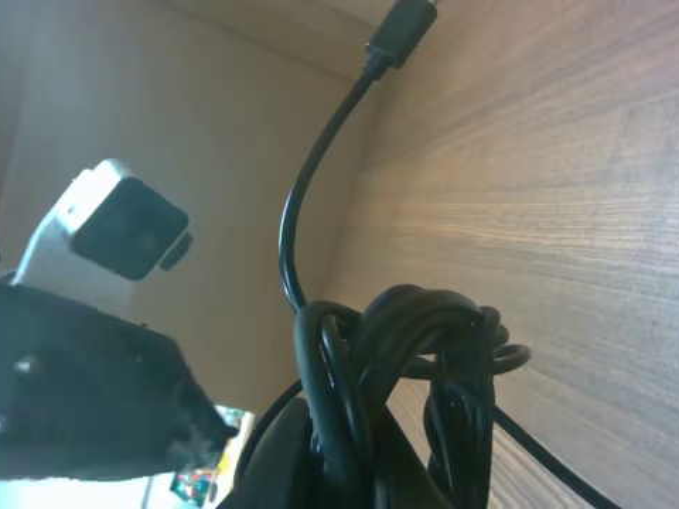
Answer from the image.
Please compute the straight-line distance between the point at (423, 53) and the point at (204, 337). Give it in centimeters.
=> Approx. 62.2 centimeters.
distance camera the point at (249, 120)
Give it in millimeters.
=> Approx. 832 millimeters.
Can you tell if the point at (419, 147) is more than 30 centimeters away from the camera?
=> Yes.
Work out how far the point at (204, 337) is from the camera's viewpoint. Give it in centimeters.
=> Approx. 85.5 centimeters.
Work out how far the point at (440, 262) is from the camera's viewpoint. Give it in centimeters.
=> Approx. 48.2 centimeters.
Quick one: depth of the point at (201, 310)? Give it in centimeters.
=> Approx. 84.8 centimeters.
